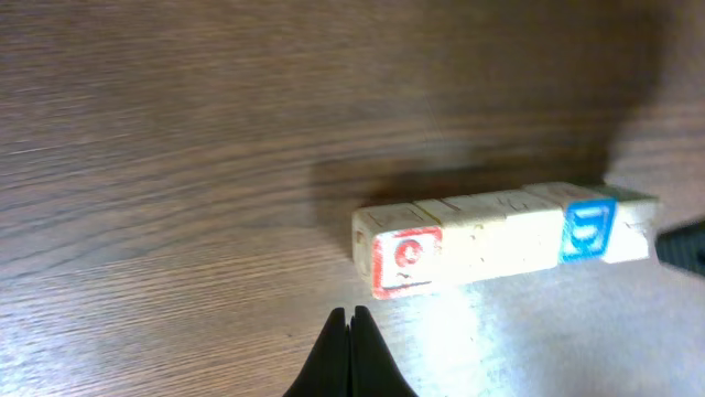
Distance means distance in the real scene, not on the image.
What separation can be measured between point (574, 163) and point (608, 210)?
0.037 m

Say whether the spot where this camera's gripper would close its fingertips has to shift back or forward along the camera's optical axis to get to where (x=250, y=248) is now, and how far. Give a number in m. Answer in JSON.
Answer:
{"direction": "forward", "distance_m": 0.062}

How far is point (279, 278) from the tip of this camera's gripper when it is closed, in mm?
78

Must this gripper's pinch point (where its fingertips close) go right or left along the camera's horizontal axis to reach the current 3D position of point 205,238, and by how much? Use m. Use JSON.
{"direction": "left", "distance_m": 0.062}

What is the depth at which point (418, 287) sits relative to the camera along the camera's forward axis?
0.147 m

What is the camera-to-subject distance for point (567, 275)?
215 millimetres

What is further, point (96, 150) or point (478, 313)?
point (478, 313)

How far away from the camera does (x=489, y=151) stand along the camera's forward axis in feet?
0.576

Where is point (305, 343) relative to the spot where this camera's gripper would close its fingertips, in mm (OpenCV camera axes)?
(-23, 39, 84)

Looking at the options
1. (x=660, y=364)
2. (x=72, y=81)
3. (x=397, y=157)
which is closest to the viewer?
(x=72, y=81)

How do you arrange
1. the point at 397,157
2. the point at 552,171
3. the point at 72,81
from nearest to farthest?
1. the point at 72,81
2. the point at 397,157
3. the point at 552,171

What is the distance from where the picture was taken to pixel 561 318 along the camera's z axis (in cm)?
22.5

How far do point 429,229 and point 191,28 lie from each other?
0.380 feet

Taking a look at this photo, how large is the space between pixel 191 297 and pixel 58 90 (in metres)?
0.093

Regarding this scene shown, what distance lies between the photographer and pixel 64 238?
13.7 centimetres

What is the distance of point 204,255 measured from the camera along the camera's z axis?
0.153 meters

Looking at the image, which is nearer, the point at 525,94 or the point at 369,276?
the point at 369,276

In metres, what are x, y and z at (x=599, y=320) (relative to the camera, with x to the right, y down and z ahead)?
(0.164, 0.081, 0.236)

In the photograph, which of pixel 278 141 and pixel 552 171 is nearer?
pixel 278 141

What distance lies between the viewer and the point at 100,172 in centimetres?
13.4

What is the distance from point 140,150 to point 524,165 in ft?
0.577

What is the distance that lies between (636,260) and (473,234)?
157 mm

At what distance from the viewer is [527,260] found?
160mm

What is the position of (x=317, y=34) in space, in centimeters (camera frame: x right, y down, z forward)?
(-1.4, -6.4, 14.0)

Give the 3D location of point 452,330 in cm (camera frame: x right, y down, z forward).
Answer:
(5.6, 7.5, 20.3)

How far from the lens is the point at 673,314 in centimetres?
25.7
